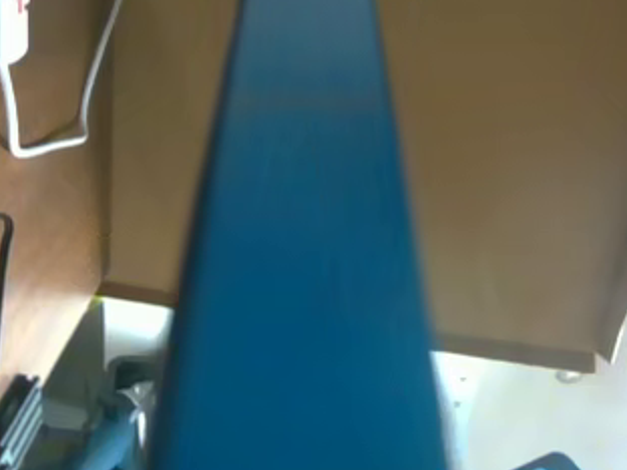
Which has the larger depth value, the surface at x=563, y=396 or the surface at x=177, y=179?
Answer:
The surface at x=563, y=396.
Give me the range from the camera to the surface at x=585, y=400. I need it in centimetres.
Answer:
284.6 cm.
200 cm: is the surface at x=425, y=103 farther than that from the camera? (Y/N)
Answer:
N.
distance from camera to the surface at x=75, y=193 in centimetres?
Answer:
79.3 cm.
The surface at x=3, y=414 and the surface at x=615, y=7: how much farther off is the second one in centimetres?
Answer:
18.0 cm.
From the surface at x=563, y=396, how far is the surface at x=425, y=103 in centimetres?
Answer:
234.7 cm.
